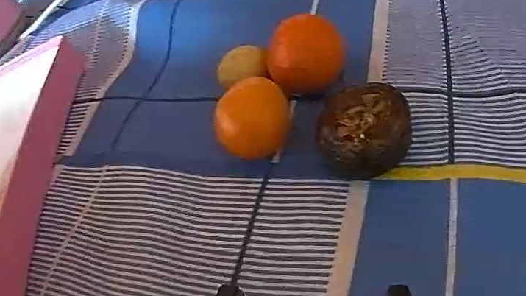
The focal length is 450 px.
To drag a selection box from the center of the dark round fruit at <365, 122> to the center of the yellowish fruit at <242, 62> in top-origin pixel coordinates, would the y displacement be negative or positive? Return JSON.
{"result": "negative"}
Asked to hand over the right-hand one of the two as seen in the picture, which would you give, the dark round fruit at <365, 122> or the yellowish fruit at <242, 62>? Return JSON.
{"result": "the dark round fruit"}
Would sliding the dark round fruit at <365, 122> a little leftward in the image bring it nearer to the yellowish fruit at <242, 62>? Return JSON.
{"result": "yes"}
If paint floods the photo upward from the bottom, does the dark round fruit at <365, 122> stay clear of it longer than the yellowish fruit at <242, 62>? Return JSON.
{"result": "no"}
